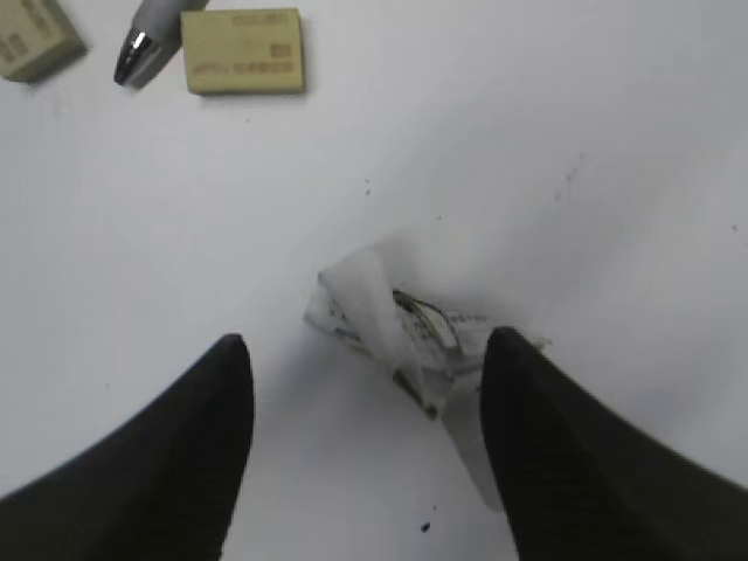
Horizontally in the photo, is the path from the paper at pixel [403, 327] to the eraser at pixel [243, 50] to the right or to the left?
Left.
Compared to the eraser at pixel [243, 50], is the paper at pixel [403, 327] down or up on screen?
Down.
